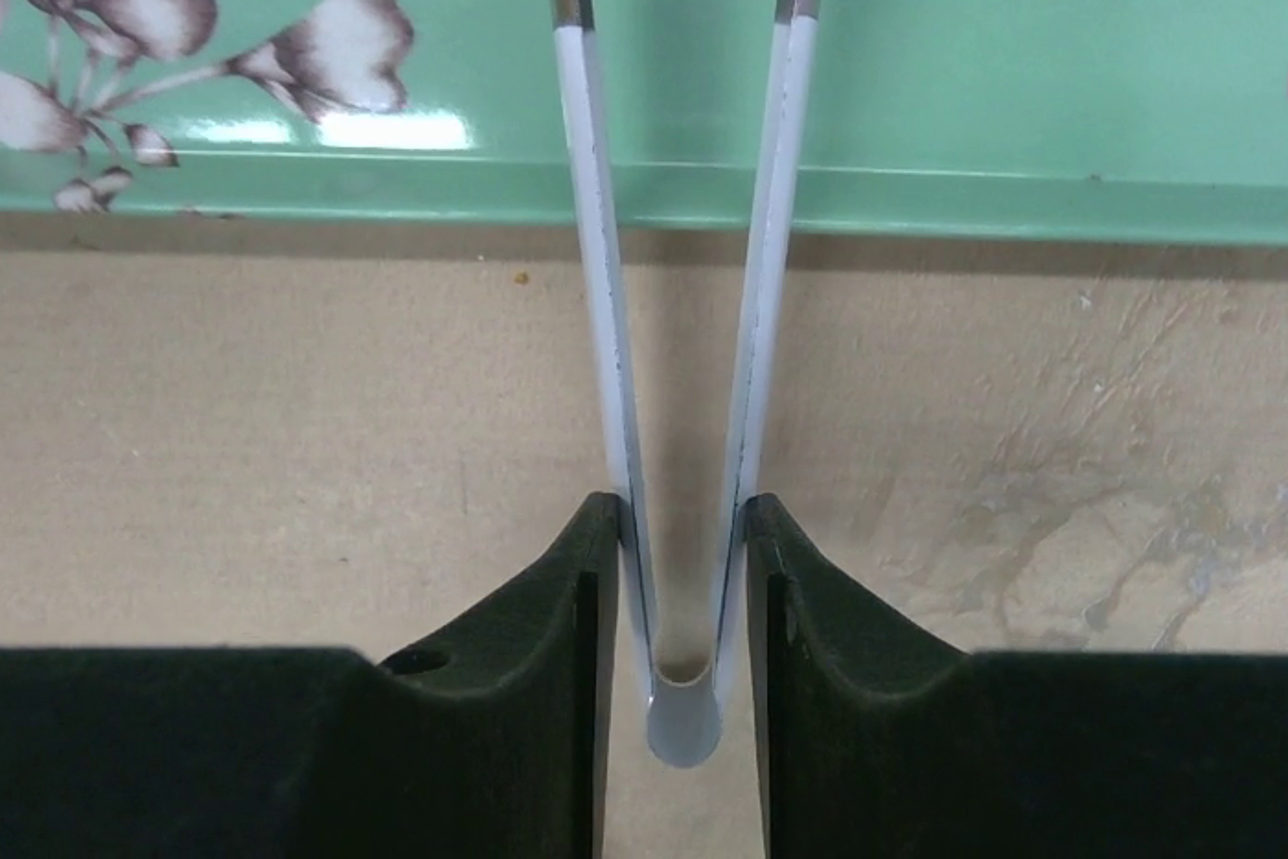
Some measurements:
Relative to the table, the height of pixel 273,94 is 0 millimeters.
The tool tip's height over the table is 29 millimeters.
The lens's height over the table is 169 millimeters.
